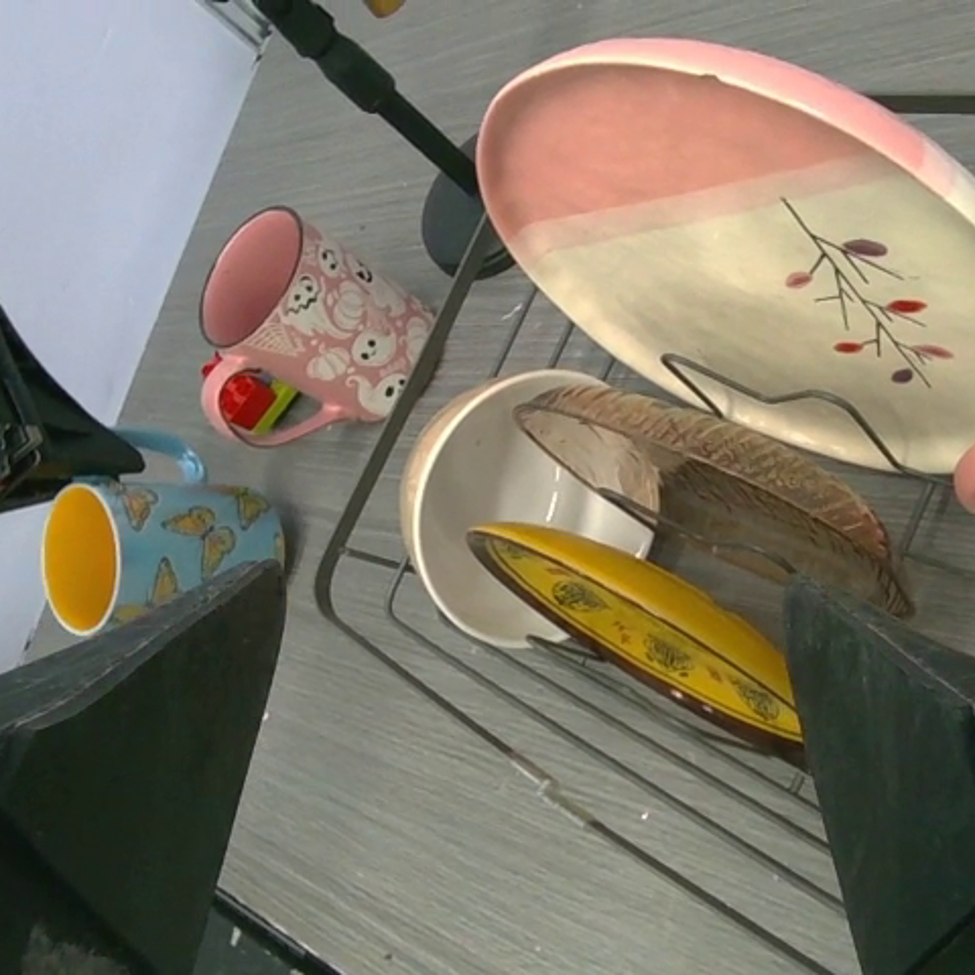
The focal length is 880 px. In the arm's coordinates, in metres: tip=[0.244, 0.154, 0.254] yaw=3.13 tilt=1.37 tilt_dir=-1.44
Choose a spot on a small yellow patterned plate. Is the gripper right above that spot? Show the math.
Small yellow patterned plate: at (732, 669)
Going straight down, the gripper lands at: (902, 763)
Gap right in the picture ≈ -0.020 m
Gap up in the picture ≈ 0.017 m
Picture right, in the arm's axes = (cos(yaw), sin(yaw)) = (cos(3.13), sin(3.13)) = (-1.000, 0.012)
Picture up, in the arm's axes = (-sin(yaw), cos(yaw)) = (-0.012, -1.000)
Move = gap right * picture right + gap up * picture up = -0.020 * (-1.000, 0.012) + 0.017 * (-0.012, -1.000) = (0.020, -0.017) m
Target = tip + move = (0.244, 0.154) + (0.020, -0.017) = (0.264, 0.137) m
Distance to move = sqrt(0.020^2 + (-0.017)^2) = 0.026 m
Lined up (within 0.02 m)? 0.026 >= 0.02, so no
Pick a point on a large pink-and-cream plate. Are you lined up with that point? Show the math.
Large pink-and-cream plate: at (738, 222)
Going straight down, the gripper lands at: (902, 763)
Gap right in the picture ≈ 0.014 m (measured parallel to the ground, though from here the point appears left of the landing spot)
Gap up in the picture ≈ 0.140 m
Picture right, in the arm's axes = (cos(yaw), sin(yaw)) = (cos(3.13), sin(3.13)) = (-1.000, 0.012)
Picture up, in the arm's axes = (-sin(yaw), cos(yaw)) = (-0.012, -1.000)
Move = gap right * picture right + gap up * picture up = 0.014 * (-1.000, 0.012) + 0.140 * (-0.012, -1.000) = (-0.016, -0.140) m
Target = tip + move = (0.244, 0.154) + (-0.016, -0.140) = (0.228, 0.014) m
Distance to move = sqrt((-0.016)^2 + (-0.140)^2) = 0.141 m
Lined up (within 0.02 m)? 0.141 >= 0.02, so no
